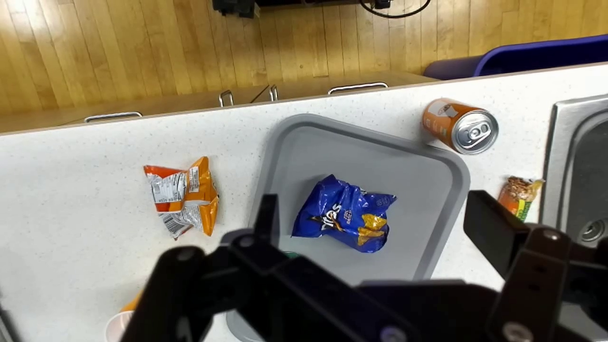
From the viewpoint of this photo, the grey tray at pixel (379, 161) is 51.6 centimetres away.
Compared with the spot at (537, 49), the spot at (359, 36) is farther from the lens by 35.1 centimetres.
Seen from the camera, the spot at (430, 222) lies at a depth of 54.6 centimetres.
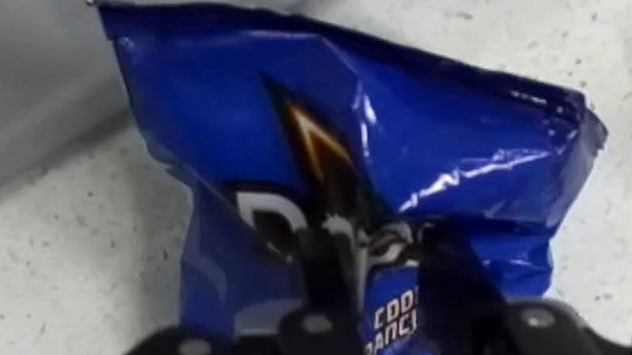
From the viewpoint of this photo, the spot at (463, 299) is 14.5 centimetres away.
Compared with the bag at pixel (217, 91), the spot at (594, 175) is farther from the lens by 6.7 centimetres.
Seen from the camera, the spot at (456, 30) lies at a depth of 22.4 centimetres.
